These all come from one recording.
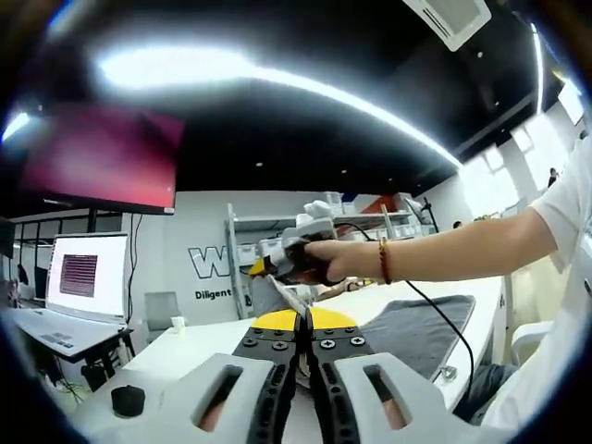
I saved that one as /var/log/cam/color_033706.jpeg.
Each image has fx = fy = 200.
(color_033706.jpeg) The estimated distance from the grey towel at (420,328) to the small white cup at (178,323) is 99.2 centimeters.
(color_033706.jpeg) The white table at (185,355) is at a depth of 42.1 centimeters.
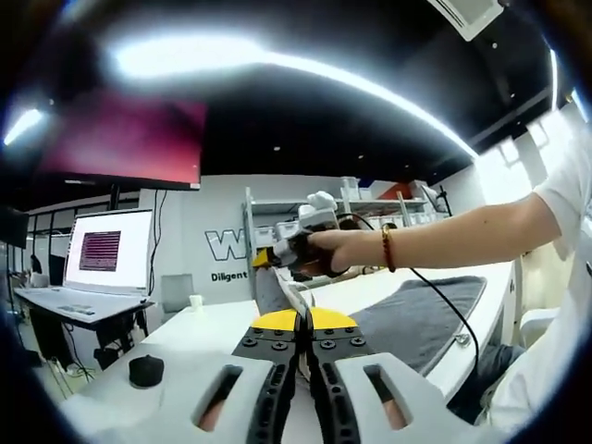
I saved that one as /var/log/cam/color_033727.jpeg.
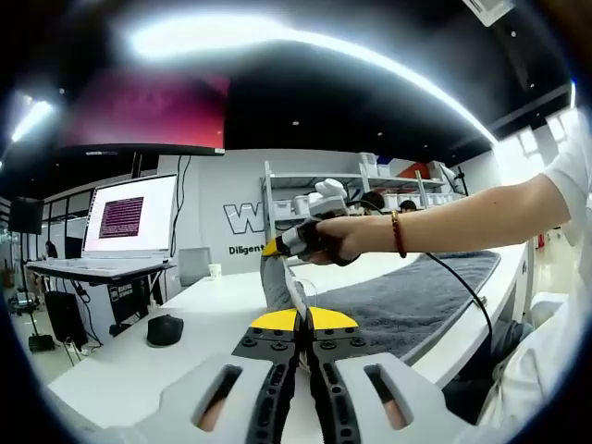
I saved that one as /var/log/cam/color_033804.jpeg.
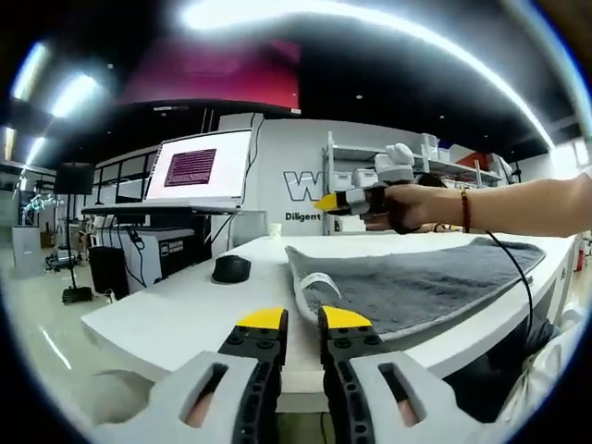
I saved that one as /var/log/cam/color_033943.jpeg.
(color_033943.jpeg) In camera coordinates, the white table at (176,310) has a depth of 15.9 centimeters.
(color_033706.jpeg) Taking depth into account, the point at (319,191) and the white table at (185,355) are 383.6 centimeters apart.
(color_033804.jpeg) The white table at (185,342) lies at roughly 21.5 centimeters from the camera.
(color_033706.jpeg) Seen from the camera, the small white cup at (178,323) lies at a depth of 73.2 centimeters.
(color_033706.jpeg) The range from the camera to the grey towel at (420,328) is 34.0 centimeters.
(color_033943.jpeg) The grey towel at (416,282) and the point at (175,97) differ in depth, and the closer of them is the grey towel at (416,282).
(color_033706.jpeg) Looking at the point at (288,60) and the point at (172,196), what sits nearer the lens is the point at (172,196).
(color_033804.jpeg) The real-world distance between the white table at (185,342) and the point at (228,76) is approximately 80.0 centimeters.
